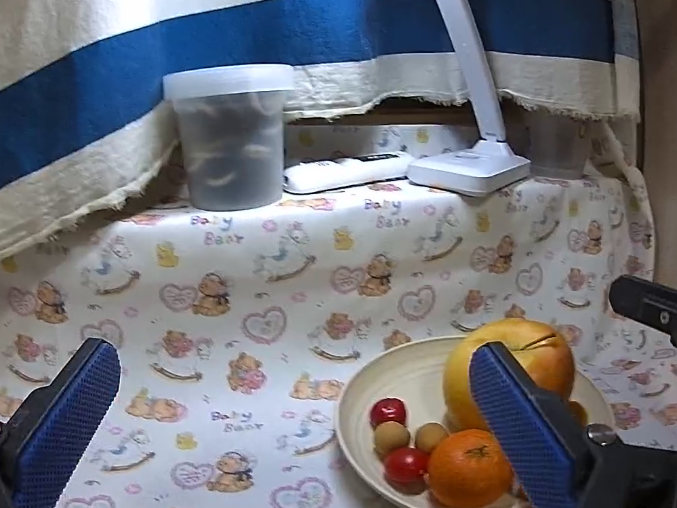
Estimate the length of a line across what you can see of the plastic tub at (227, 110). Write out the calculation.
True size ≈ 10.7 cm
Edge pixels: (227, 66), (240, 209)
Size in pixels = sqrt((240 - 227)^2 + (209 - 66)^2) = 144 px
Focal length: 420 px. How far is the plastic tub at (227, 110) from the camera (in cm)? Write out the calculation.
Depth = focal length * true size / size in pixels = 420 * 10.7 / 144 = 31.2 cm
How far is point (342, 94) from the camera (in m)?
0.341
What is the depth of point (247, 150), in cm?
30.6
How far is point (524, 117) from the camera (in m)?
0.404
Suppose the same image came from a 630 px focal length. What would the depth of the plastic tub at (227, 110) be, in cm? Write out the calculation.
Depth = focal length * true size / size in pixels = 630 * 10.7 / 144 = 46.8 cm
